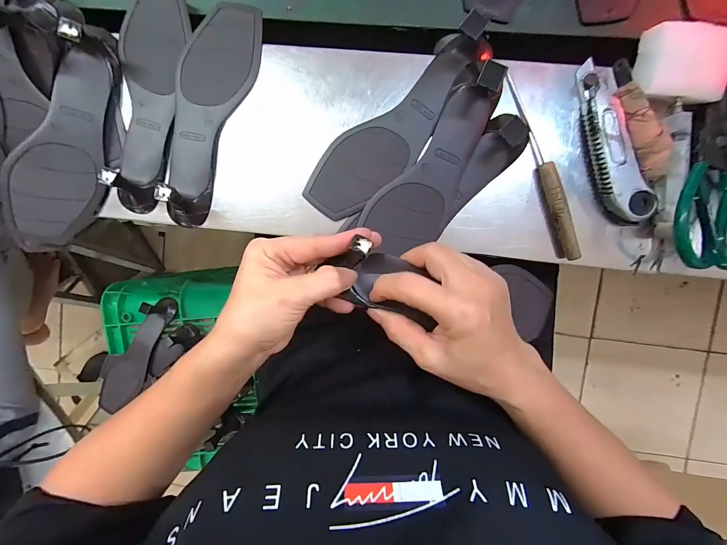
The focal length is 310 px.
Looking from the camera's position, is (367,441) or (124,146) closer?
(367,441)

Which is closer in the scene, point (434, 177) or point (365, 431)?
point (365, 431)

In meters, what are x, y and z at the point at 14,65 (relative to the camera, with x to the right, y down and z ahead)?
(-0.337, -0.200, 0.302)

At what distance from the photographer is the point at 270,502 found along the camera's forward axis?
170mm

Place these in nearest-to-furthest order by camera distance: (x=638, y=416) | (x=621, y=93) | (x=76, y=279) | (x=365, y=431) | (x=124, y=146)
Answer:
(x=365, y=431)
(x=621, y=93)
(x=124, y=146)
(x=76, y=279)
(x=638, y=416)

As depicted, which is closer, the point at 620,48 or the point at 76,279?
the point at 620,48

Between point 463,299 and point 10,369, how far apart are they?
79.3 cm

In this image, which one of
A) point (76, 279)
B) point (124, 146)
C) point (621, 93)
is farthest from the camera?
point (76, 279)

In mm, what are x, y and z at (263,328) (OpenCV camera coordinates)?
(-69, 39, 217)

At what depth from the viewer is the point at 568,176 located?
33.1cm

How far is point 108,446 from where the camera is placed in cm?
24.3

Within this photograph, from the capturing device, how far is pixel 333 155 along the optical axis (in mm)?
333

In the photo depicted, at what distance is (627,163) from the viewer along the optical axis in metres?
0.30

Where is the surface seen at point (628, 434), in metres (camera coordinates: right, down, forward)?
(1.081, 0.659, 1.276)

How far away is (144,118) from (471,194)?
35.6 centimetres

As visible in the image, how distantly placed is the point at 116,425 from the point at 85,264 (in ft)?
4.21

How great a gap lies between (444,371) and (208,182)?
307 millimetres

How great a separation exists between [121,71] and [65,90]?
56mm

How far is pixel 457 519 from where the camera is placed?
0.17 metres

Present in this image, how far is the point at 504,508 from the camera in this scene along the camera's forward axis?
0.17 meters

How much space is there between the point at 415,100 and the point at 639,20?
0.24m

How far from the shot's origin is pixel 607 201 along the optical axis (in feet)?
1.04

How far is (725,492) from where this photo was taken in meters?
0.88
